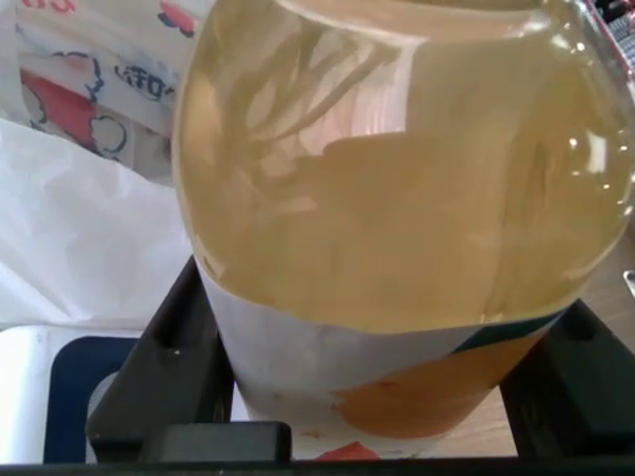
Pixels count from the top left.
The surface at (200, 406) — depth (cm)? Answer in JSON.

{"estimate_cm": 7.1}

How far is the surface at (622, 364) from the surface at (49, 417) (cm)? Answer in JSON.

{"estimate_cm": 15.5}

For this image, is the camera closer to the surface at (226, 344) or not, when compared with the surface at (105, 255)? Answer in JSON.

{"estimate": true}

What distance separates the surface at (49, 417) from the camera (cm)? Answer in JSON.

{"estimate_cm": 13.5}

